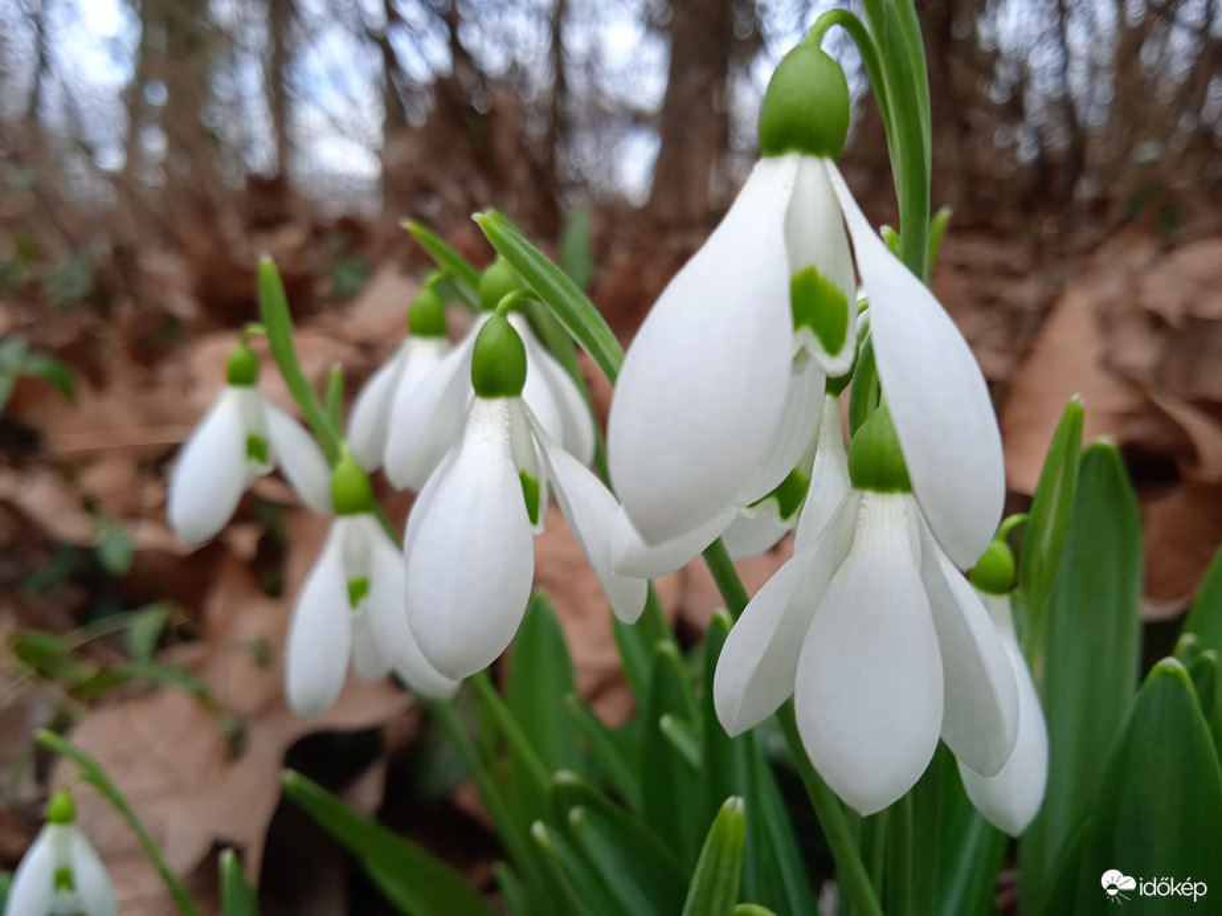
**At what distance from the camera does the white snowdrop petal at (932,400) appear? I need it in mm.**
63 mm

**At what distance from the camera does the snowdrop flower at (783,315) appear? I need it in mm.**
64 mm

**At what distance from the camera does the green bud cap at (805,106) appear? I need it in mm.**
68 mm

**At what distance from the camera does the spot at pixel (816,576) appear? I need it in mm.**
76 mm

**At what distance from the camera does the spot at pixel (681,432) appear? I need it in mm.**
60 mm

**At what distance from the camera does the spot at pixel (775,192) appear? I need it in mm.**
68 mm

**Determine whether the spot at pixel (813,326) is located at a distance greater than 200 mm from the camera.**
no

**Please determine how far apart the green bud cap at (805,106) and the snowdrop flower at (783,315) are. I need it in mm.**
14 mm

